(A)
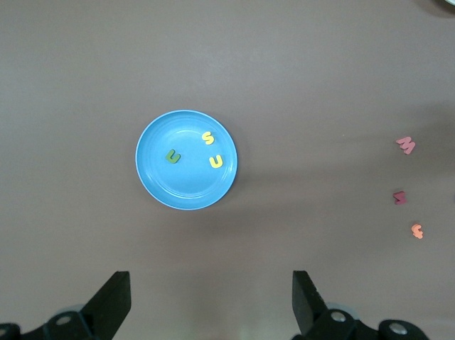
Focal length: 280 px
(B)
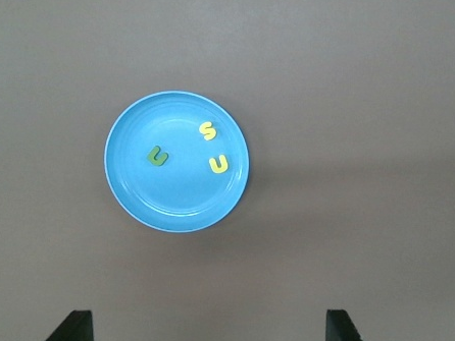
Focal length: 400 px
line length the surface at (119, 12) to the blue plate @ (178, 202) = 26.9 centimetres.
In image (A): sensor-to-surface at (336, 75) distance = 51.7 centimetres.
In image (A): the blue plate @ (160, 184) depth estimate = 55.8 centimetres.
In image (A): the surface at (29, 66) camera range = 52.5 centimetres.
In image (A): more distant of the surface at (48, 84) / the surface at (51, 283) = The surface at (51, 283).
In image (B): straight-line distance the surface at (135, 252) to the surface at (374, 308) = 37.7 centimetres.
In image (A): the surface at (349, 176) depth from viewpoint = 55.9 centimetres.
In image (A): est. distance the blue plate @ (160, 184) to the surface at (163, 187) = 0.9 centimetres.
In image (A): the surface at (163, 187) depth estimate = 56.0 centimetres.
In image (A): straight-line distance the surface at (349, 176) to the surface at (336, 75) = 20.3 centimetres.
